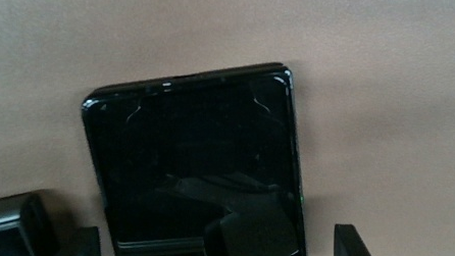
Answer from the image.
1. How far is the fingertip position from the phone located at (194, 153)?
4.8 centimetres
